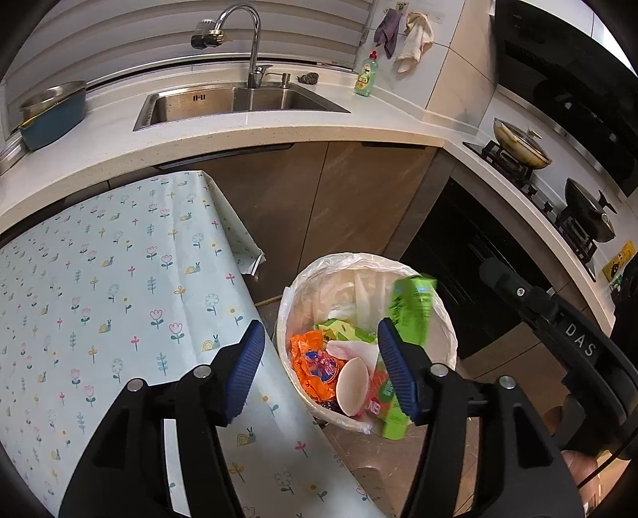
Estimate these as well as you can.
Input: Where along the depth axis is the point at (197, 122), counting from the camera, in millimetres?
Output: 405
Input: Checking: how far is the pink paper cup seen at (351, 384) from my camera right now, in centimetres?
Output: 33
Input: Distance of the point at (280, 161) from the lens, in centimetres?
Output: 53
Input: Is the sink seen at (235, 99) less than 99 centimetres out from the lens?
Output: Yep.
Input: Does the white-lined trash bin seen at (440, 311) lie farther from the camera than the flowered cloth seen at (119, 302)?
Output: Yep.
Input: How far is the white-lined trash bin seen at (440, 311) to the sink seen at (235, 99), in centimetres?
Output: 92
